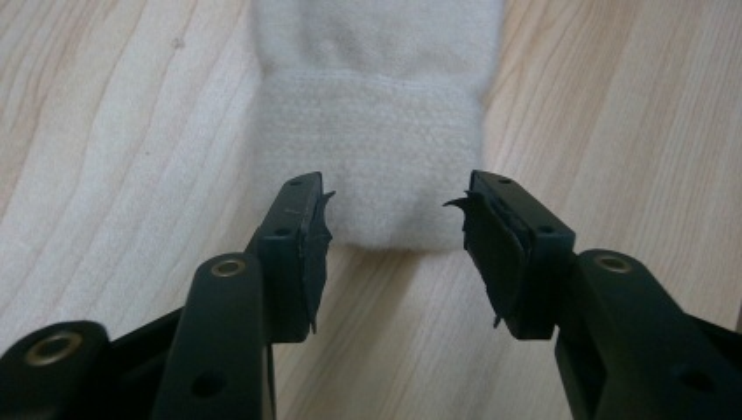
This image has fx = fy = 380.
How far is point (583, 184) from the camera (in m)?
0.148
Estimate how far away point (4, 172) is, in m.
0.117
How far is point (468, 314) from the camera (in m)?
0.131
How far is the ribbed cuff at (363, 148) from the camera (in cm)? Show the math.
Physical size ≈ 6.1 cm
Edges: (352, 242), (373, 77)
Size in pixels = √((373 - 352)² + (242 - 77)²) = 166 px
Depth = focal length · physical size / size in pixels = 380 · 6.1 / 166 = 14.0 cm
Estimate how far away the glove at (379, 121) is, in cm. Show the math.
Physical size ≈ 8.1 cm
Edges: (250, 117), (480, 125)
Size in pixels = √((480 - 250)² + (125 - 117)²) = 230 px
Depth = focal length · physical size / size in pixels = 380 · 8.1 / 230 = 13.4 cm
